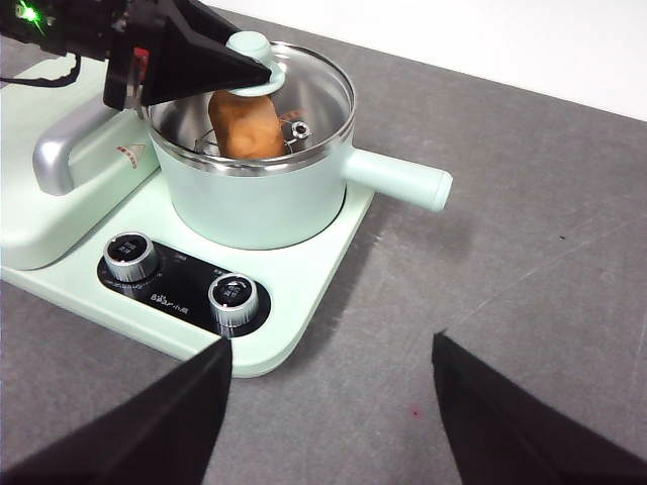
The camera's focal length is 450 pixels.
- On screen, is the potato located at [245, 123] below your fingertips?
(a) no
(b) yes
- a
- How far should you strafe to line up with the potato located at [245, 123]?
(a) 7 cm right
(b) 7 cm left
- b
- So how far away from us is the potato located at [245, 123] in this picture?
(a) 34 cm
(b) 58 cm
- a
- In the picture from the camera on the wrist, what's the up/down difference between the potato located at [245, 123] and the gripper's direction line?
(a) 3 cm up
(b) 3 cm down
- a
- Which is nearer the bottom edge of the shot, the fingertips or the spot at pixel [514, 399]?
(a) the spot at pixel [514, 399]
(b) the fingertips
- a
